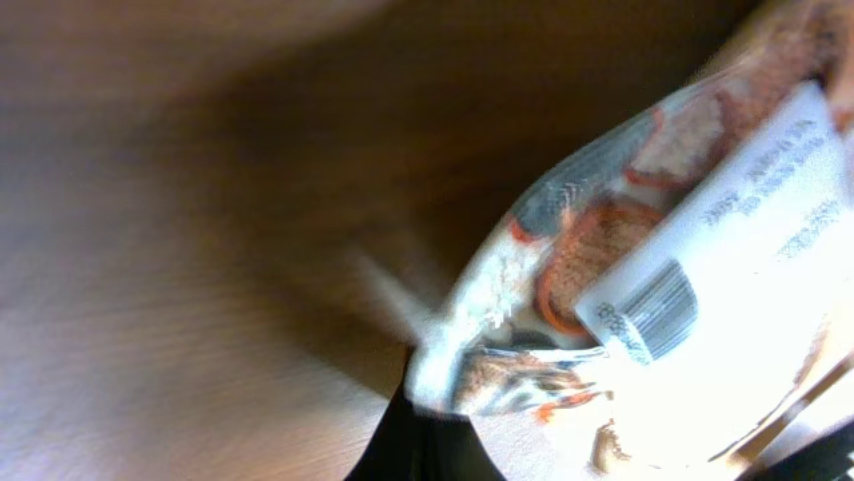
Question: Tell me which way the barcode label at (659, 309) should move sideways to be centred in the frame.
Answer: left

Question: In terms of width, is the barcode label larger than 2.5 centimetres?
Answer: Nope

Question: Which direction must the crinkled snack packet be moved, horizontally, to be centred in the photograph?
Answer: left

